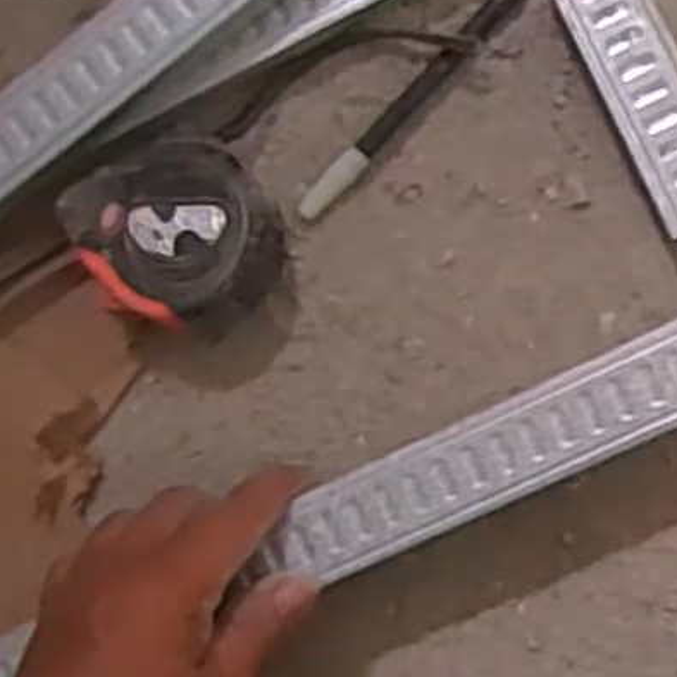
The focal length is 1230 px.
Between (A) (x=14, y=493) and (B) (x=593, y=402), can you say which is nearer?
(B) (x=593, y=402)

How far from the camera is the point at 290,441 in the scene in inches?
20.43

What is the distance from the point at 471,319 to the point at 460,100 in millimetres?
91

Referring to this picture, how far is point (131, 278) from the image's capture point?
0.491 metres

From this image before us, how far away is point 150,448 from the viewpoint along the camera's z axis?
1.735 ft

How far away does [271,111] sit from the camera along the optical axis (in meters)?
0.523

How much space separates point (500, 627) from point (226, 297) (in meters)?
0.174

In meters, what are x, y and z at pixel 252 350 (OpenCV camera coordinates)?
(-0.036, 0.005, 0.526)

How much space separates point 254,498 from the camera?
0.456m

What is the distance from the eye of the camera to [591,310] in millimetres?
500

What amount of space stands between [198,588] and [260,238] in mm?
140

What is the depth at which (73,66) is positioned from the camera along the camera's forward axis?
501mm

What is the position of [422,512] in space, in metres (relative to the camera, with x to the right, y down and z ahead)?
(0.031, 0.065, 0.454)

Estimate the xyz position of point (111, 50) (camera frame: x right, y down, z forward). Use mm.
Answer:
(-89, -114, 498)

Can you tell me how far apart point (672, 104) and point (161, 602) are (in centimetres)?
26.8

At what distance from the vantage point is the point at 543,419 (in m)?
0.446

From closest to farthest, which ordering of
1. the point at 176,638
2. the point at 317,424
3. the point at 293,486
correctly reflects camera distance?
the point at 176,638 → the point at 293,486 → the point at 317,424

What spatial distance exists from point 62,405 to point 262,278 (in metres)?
0.109

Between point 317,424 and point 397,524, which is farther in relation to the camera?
point 317,424

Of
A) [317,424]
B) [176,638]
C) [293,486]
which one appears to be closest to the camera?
[176,638]

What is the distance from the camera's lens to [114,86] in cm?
49.8

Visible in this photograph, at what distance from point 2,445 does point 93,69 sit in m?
0.163

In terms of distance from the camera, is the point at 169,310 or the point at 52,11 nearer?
the point at 169,310
